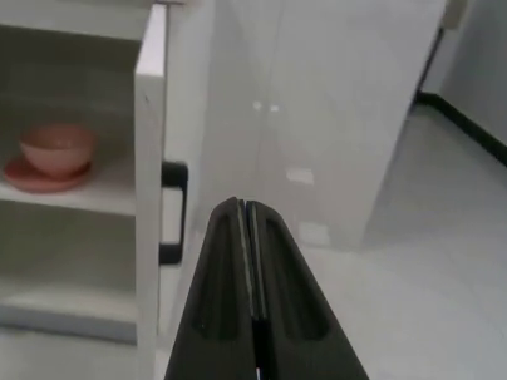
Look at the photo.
Query: Is the width of the pink bowl near (60, 138) too great for fingers that open to 3.1 inches? Reply YES or NO.
Result: YES
Query: Horizontally speaking, does the pink bowl near (60, 138) need to move left or right to be in the middle of the image?
Result: Right
